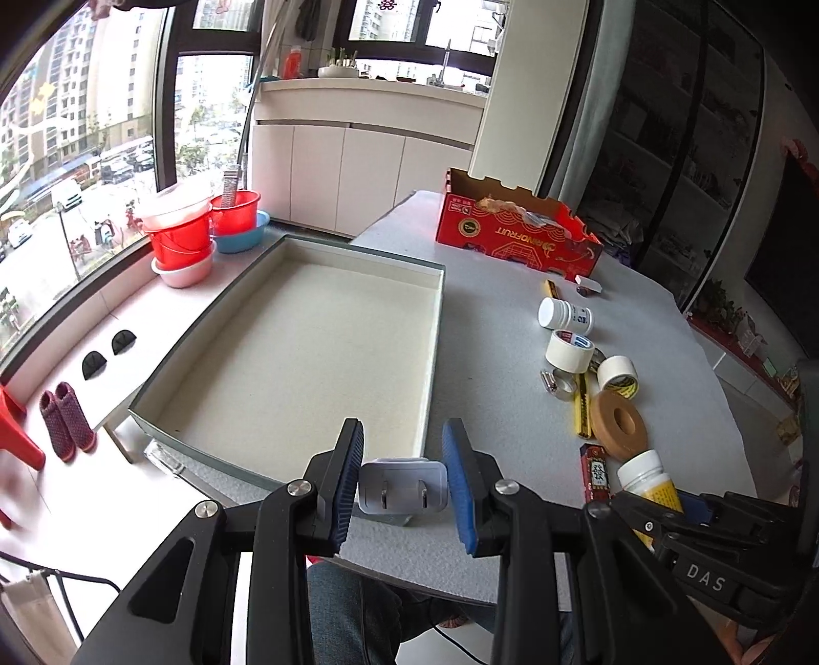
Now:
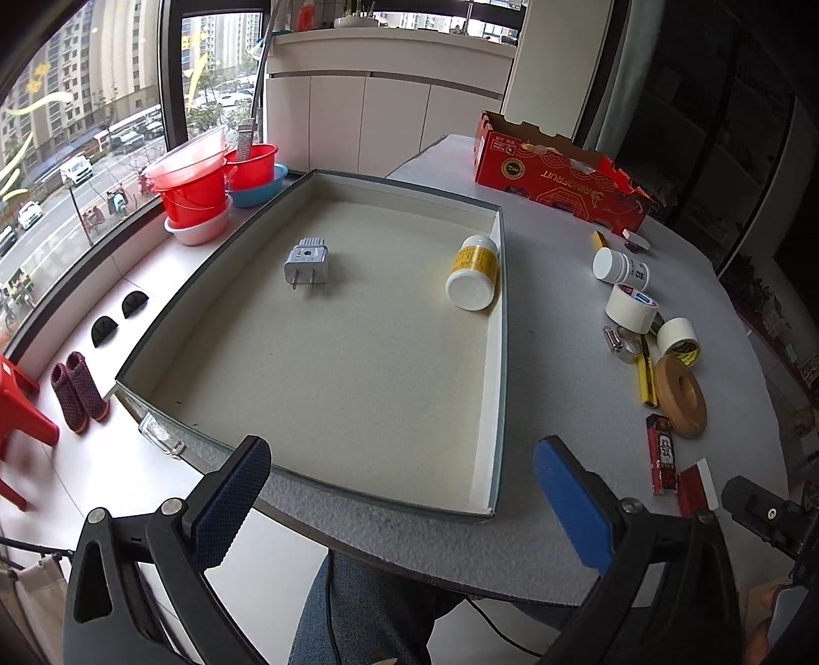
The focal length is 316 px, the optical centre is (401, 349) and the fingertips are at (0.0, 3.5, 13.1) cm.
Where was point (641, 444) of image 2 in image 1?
[574, 470]
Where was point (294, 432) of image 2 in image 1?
[269, 455]
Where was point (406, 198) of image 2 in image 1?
[365, 261]
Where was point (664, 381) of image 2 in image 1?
[597, 414]
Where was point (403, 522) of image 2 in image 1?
[353, 528]
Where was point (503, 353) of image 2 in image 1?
[429, 391]
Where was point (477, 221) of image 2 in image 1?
[427, 280]
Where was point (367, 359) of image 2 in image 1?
[326, 398]
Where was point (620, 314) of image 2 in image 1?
[556, 358]
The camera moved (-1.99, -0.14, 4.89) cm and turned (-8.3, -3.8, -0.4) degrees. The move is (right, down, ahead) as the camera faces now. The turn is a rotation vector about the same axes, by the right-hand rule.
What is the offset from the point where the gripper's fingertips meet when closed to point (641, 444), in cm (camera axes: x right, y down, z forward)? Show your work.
Same point in image 1: (574, 470)
Lens distortion: too large to triangulate
Depth by eye ≈ 18.1 cm
Right of the camera ≈ 18.3 cm
Down from the camera ≈ 7.2 cm
Offset = (right, down, depth) − fingertips = (18.3, 7.2, 18.1) − (0.0, 3.5, 13.1) = (18.3, 3.7, 5.0) cm
Between the fingers? no
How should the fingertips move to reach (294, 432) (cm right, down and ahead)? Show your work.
Same point in image 1: (269, 455)
Lens distortion: too large to triangulate
Depth by eye ≈ 15.8 cm
Right of the camera ≈ -5.7 cm
Down from the camera ≈ 4.5 cm
Offset = (right, down, depth) − fingertips = (-5.7, 4.5, 15.8) − (0.0, 3.5, 13.1) = (-5.7, 1.0, 2.7) cm
Between the fingers? no
